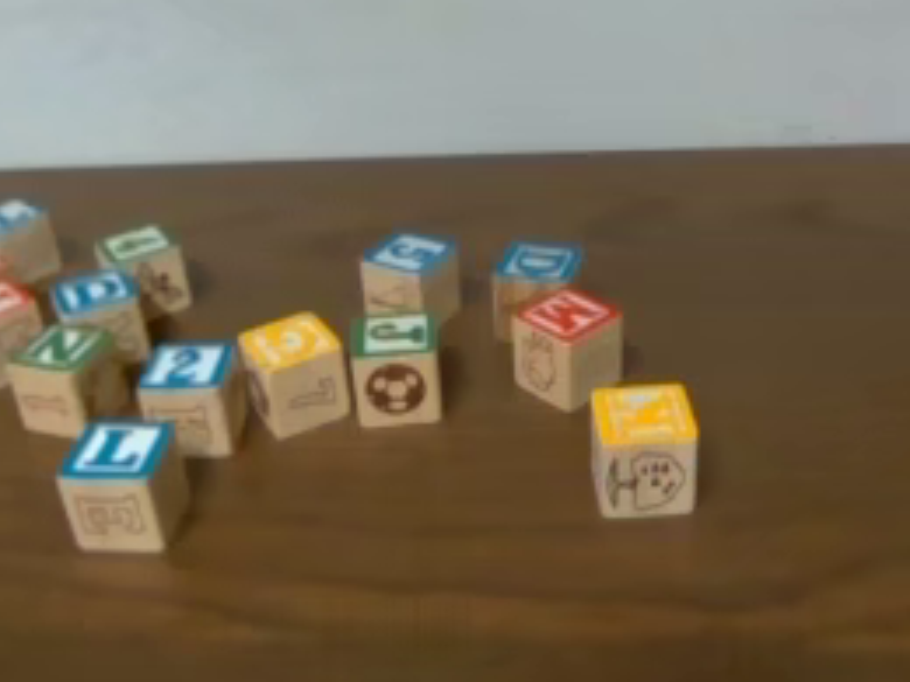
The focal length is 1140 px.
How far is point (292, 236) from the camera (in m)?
0.552
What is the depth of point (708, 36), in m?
0.584
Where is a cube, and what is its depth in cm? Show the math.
Location: (120, 477)
Endpoints: (124, 421), (124, 550)
Size in the image = 550 − 421 = 129 px
Actual size ≈ 4.1 cm
Depth = focal length × actual size ÷ size in the image = 1140 × 4.1 ÷ 129 = 36.2 cm
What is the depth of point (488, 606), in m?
0.332
